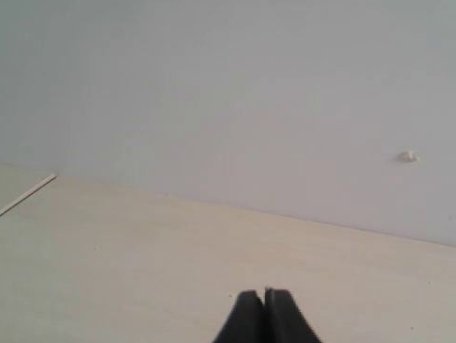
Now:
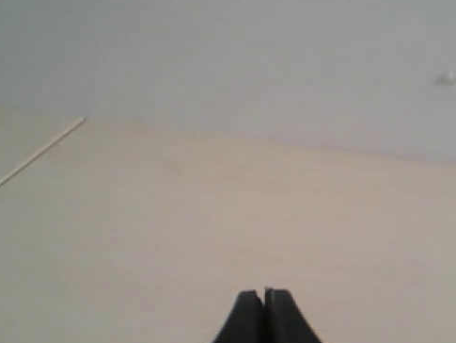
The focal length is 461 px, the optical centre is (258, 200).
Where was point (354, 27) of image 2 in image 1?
[323, 101]
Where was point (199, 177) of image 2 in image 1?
[168, 235]
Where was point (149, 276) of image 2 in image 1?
[110, 338]
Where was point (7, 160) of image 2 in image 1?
out of view
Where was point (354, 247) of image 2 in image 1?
[318, 312]
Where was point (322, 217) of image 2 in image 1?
[287, 280]
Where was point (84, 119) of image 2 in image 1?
[55, 171]
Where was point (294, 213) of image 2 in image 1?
[260, 275]
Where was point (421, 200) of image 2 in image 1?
[383, 266]
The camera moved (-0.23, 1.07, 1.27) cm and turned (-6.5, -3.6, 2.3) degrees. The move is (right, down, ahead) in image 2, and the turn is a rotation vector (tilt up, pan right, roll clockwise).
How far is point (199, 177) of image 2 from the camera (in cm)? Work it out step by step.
Match in image 1: (168, 235)
Lens distortion: small
Without the rotation = (168, 235) rotated by (6.5, 3.6, -2.3) degrees = (198, 185)
Disparity in y = 185 - 177 = 8 px, too small to triangulate
Depth by eye ≈ 60.6 cm
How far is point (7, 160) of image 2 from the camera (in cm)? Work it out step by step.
Match in image 1: out of view, so can't triangulate
Depth by eye ≈ 60.2 cm
